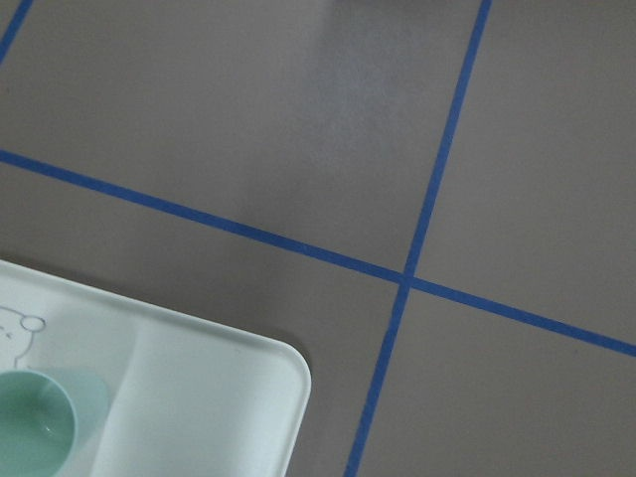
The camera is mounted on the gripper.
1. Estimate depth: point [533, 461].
38.5 cm.
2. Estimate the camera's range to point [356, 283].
39.7 cm.
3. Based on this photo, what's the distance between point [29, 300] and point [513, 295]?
40.8 cm.
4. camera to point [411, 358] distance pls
39.1 cm.
